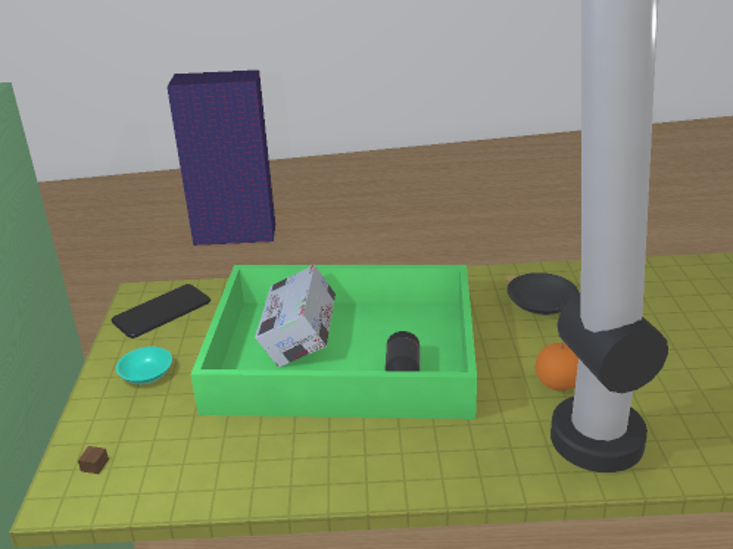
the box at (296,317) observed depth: 1.20 m.
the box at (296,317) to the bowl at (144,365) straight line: 0.27 m.
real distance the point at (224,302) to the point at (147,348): 0.14 m.
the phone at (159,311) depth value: 1.39 m.
